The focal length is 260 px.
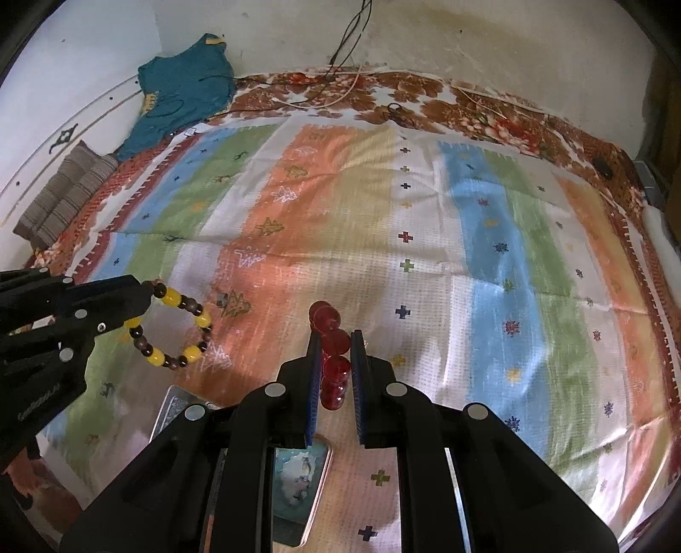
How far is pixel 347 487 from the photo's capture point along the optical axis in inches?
6.89

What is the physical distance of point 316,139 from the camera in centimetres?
49.4

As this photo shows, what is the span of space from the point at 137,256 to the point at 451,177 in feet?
1.83

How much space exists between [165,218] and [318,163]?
0.960 ft

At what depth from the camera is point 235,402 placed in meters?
0.23

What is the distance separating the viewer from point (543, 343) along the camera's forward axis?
246 mm

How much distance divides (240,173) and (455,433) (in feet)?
1.62

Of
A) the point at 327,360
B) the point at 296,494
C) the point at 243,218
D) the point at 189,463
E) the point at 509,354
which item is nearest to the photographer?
the point at 189,463

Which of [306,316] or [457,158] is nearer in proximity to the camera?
[306,316]

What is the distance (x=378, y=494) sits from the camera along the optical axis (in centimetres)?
16.6

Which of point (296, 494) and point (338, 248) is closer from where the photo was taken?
point (296, 494)

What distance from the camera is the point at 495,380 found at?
22.9cm

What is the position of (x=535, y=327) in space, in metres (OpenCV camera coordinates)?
(0.246, 0.062, 0.258)

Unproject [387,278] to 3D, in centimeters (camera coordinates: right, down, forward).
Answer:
(5.4, 0.0, 30.1)

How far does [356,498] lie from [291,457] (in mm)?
70

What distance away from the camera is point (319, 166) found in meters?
0.44

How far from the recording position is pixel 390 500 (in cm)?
16.0

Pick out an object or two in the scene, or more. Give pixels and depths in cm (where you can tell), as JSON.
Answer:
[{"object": "box lid", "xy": [298, 477], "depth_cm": 18.1}, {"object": "striped cushion", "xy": [64, 200]}, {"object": "red bead bracelet", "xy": [332, 353]}]
